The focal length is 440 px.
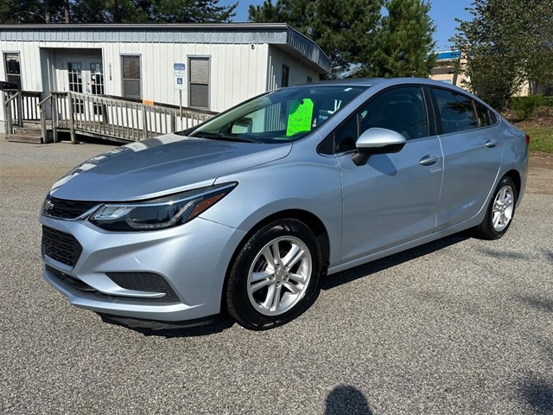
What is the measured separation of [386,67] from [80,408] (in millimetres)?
24652

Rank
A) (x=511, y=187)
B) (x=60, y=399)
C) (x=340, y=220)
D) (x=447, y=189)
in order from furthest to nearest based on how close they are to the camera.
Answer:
(x=511, y=187)
(x=447, y=189)
(x=340, y=220)
(x=60, y=399)

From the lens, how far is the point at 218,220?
7.67ft

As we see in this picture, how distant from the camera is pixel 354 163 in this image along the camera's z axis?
295cm

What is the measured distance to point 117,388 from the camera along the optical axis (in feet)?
7.19

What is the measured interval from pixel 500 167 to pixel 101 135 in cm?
1064

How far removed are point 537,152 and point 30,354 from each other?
1405 centimetres

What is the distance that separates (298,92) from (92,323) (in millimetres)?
2362

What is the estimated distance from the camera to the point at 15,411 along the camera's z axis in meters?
2.02

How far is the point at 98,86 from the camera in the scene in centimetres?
1396

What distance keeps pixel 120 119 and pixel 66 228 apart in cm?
1037

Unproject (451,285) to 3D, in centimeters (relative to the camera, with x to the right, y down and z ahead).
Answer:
(139, 62, 346)

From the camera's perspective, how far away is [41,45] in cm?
1365

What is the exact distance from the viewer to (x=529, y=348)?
260 centimetres

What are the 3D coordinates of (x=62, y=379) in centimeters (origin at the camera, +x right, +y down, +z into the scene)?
(-110, 89, 225)

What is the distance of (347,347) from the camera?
2.58 meters

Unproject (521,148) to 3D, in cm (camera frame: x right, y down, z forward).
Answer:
(259, -62, 461)

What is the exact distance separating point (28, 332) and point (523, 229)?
5.07 m

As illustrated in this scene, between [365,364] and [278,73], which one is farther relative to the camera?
[278,73]

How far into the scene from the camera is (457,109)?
400 cm

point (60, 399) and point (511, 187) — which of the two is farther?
point (511, 187)

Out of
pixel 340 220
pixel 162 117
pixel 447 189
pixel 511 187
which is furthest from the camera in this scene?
pixel 162 117

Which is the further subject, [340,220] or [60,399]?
[340,220]
